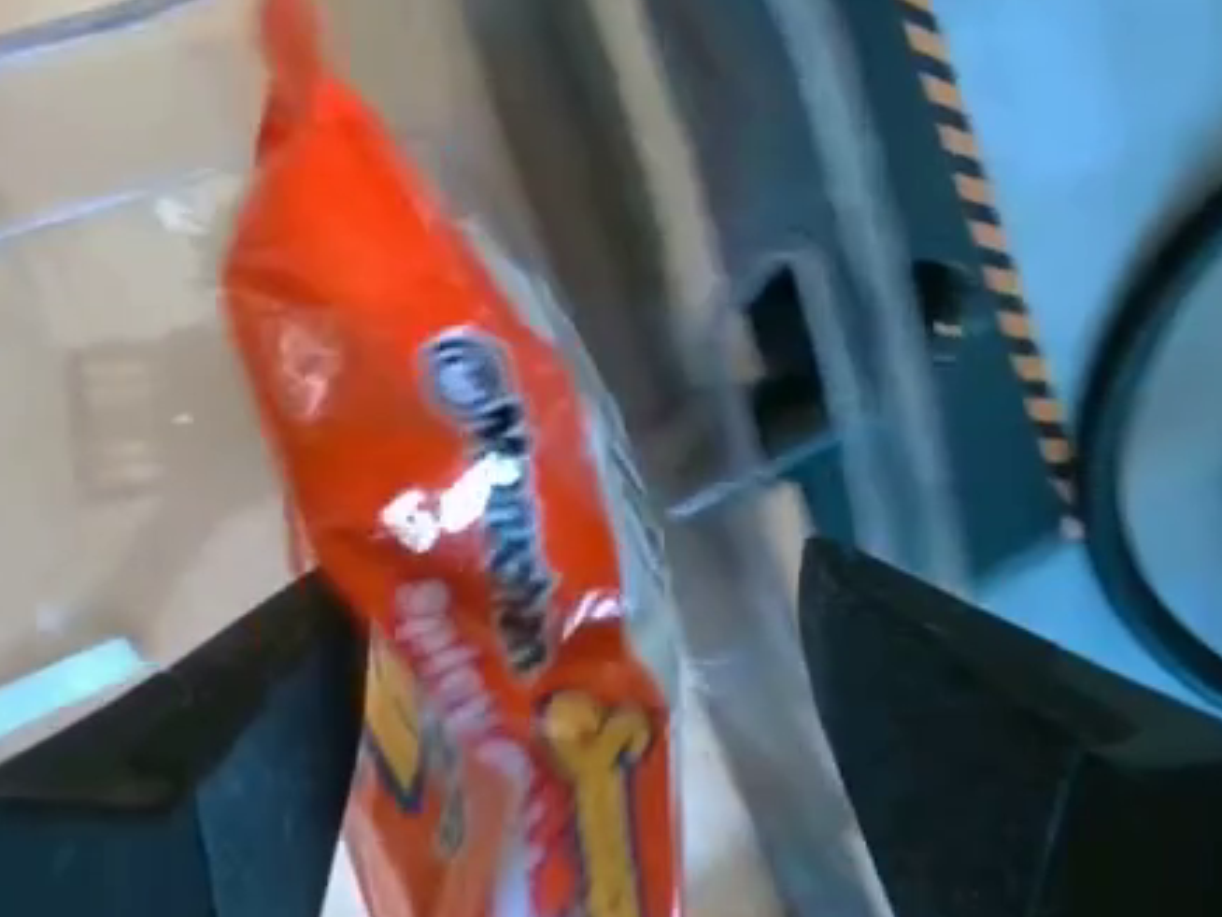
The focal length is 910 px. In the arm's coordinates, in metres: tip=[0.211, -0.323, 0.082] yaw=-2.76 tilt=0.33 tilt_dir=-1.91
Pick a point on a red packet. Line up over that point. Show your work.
Red packet: pixel (447, 590)
Going straight down, the gripper lands at: (567, 603)
Gap right in the picture ~ -0.018 m
Gap up in the picture ~ 0.007 m
Picture right, in the arm's axes = (cos(yaw), sin(yaw)) = (cos(-2.76), sin(-2.76)) = (-0.928, -0.372)
Picture up, in the arm's axes = (-sin(yaw), cos(yaw)) = (0.372, -0.928)
Move = gap right * picture right + gap up * picture up = -0.018 * (-0.928, -0.372) + 0.007 * (0.372, -0.928) = (0.019, 0.000) m
Target = tip + move = (0.211, -0.323) + (0.019, 0.000) = (0.230, -0.323) m
Distance to move = sqrt(0.019**2 + 0.000**2) = 0.019 m
Lined up before moving (within 0.02 m)? 0.019 < 0.02, so yes
